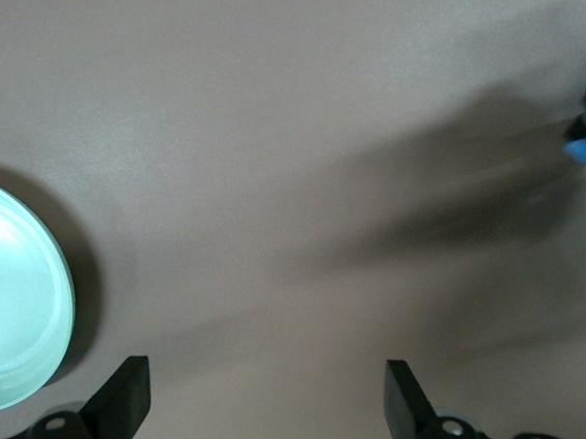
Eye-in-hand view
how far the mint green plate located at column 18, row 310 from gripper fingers 10.4 inches.
